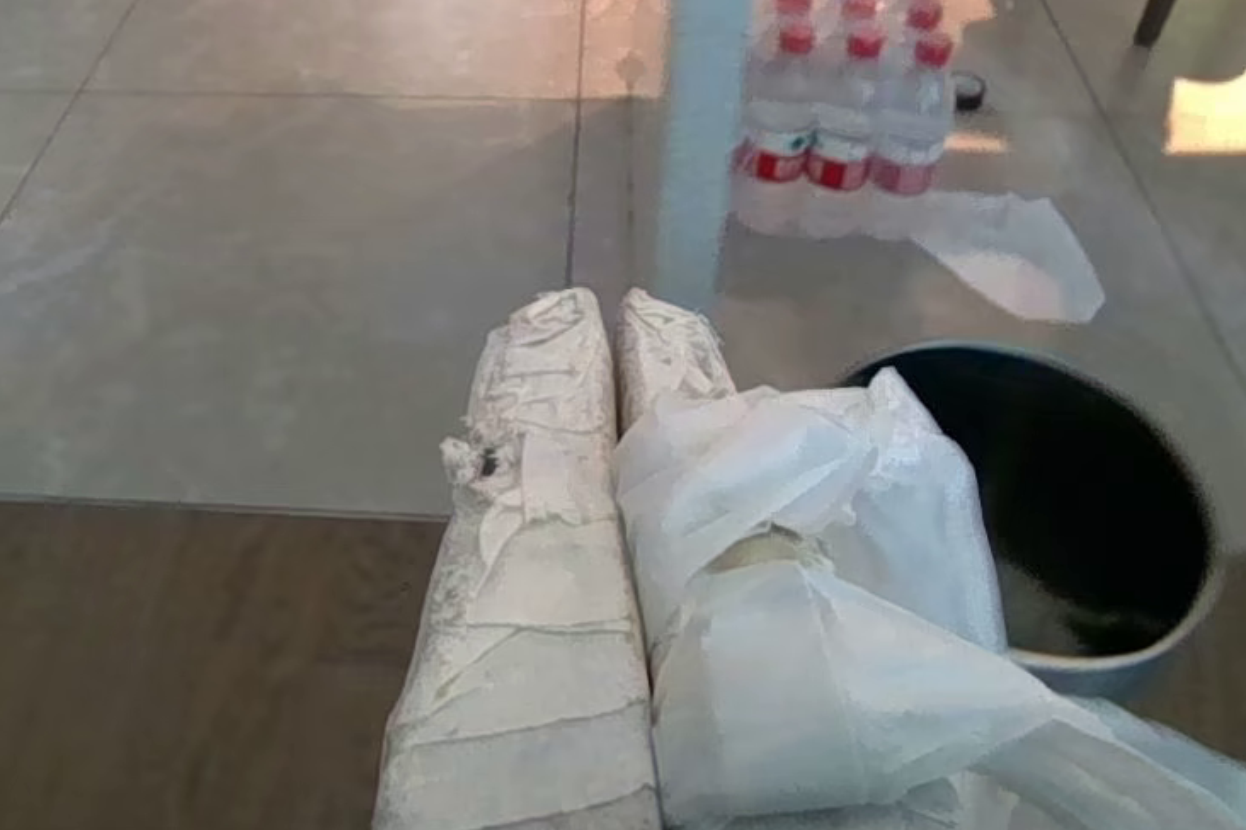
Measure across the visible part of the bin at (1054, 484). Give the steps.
Real size ≈ 19.5 cm
Edges: (962, 343), (1165, 655)
Size in pixels = √((1165 - 962)² + (655 - 343)²) = 372 px
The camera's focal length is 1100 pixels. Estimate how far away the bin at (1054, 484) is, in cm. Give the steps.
Depth = focal length × real size / size in pixels = 1100 × 19.5 / 372 = 57.7 cm
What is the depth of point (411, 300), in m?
1.104
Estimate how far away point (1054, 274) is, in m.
1.123
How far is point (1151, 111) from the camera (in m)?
1.331
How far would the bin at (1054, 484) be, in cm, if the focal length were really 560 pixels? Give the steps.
Depth = focal length × real size / size in pixels = 560 × 19.5 / 372 = 29.4 cm
